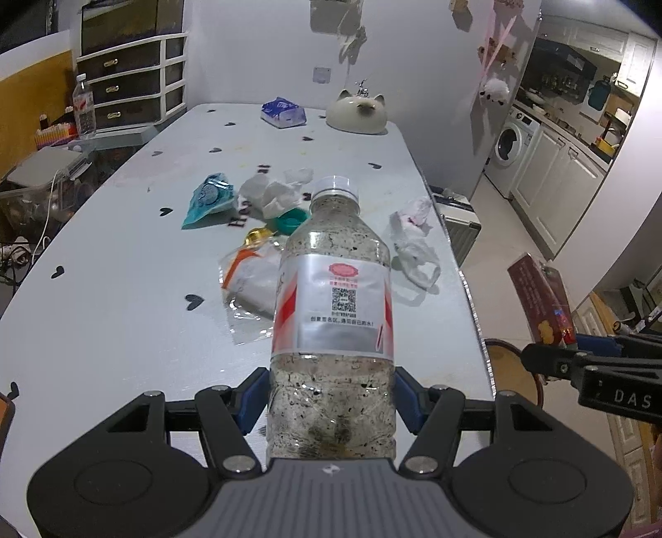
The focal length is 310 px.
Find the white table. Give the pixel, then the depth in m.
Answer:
(124, 290), 0.342 m

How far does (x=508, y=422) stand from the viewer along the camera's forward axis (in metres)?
0.07

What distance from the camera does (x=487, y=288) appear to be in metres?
1.59

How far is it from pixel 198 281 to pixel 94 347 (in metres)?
0.16

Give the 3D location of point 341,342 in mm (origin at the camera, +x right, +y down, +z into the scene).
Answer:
(5, 17, 130)

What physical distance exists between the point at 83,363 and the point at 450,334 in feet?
1.49

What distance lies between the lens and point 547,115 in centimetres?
186.0

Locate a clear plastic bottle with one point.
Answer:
(332, 315)

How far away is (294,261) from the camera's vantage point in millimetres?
145

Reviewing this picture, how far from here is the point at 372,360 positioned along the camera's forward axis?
13.1 cm

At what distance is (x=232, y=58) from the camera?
74.9 centimetres

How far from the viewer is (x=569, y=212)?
159.6 centimetres

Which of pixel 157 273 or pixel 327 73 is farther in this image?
pixel 327 73

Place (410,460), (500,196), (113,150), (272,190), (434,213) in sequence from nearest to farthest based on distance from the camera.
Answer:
(410,460) < (272,190) < (434,213) < (113,150) < (500,196)

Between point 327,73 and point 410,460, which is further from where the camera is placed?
point 327,73

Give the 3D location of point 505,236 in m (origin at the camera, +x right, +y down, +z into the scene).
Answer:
(1.300, -0.486, 1.991)

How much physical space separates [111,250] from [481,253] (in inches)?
76.25

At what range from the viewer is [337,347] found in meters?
0.13

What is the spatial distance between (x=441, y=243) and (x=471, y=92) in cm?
75.1
